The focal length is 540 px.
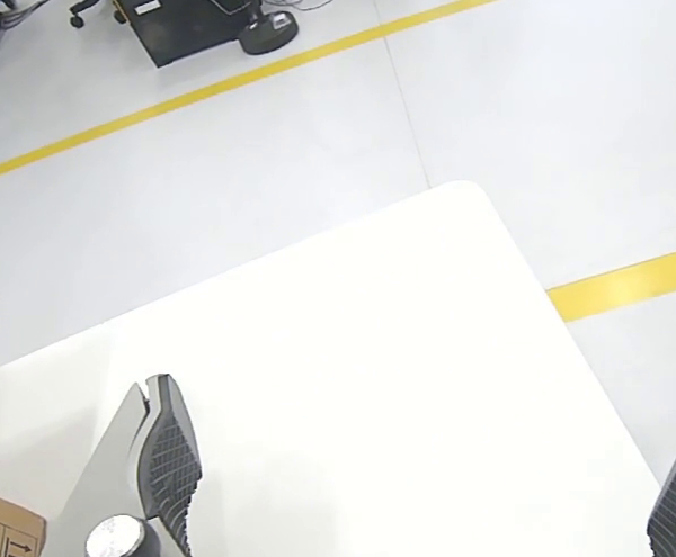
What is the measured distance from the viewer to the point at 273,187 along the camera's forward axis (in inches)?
67.33

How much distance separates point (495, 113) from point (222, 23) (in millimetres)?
1333

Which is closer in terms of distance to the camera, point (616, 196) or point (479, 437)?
point (479, 437)

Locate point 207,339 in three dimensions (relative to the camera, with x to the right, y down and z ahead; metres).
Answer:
(-0.115, 0.061, 0.513)

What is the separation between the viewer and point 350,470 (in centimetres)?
38.3

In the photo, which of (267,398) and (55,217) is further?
(55,217)

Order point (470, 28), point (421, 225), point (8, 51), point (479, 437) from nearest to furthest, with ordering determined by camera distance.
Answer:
1. point (479, 437)
2. point (421, 225)
3. point (470, 28)
4. point (8, 51)

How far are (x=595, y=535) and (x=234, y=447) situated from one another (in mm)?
267

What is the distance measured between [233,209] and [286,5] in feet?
4.454

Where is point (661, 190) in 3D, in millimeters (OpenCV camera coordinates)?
(760, -200, 1198)

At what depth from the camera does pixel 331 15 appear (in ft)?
7.856

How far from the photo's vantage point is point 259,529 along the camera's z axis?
38.1 centimetres

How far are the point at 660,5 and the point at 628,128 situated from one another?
672 millimetres

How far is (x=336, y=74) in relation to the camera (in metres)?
2.035

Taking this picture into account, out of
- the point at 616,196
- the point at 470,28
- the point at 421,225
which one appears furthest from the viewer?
the point at 470,28

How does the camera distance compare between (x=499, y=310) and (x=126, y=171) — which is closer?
(x=499, y=310)

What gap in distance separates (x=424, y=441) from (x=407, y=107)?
1.539 metres

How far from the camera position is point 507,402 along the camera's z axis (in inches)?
14.59

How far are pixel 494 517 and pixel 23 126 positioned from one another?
9.081 ft

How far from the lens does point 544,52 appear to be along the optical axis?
5.629 feet

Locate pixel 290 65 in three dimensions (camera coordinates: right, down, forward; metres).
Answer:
(-0.181, -0.787, 2.191)

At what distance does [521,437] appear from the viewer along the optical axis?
35.1cm

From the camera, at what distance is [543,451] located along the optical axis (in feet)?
1.112
